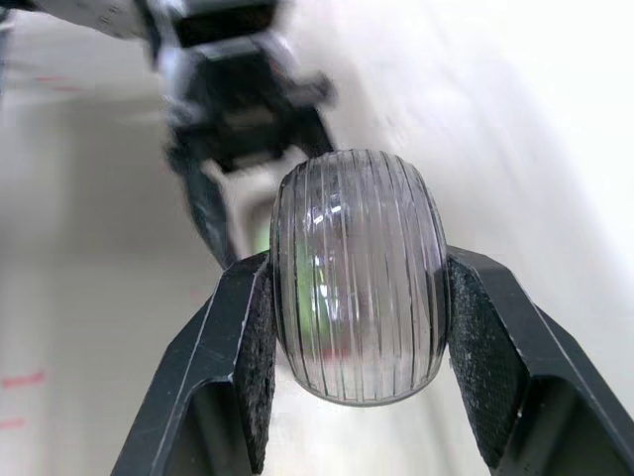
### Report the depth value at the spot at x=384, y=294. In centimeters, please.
Approximately 8.4 cm.

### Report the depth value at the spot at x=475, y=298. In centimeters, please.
Approximately 7.5 cm.

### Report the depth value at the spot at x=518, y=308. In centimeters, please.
Approximately 6.6 cm.

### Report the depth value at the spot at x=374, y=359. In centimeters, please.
Approximately 8.7 cm.

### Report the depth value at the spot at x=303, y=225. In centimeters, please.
Approximately 8.9 cm.

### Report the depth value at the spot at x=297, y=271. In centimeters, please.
Approximately 8.7 cm.

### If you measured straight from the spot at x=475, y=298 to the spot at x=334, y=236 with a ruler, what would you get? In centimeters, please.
3.2 cm or so.

